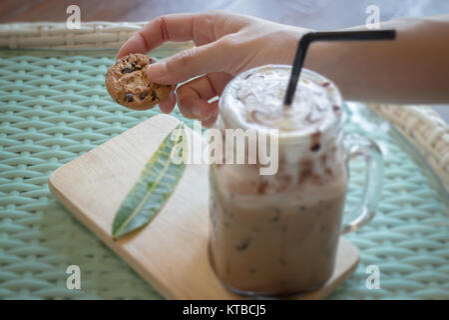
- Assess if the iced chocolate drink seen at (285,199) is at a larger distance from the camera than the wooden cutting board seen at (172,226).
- No
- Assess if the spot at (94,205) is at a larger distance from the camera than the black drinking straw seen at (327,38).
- Yes
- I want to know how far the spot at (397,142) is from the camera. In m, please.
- From the lens, the spot at (397,142) is about 0.523 m away.
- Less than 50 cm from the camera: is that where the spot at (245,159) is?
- Yes
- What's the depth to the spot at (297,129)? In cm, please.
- The spot at (297,129) has a depth from the camera of 36.2 cm.
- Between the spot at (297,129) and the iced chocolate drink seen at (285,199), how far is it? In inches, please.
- Straight-line distance, the iced chocolate drink seen at (285,199) to the spot at (297,129): 1.5 in.
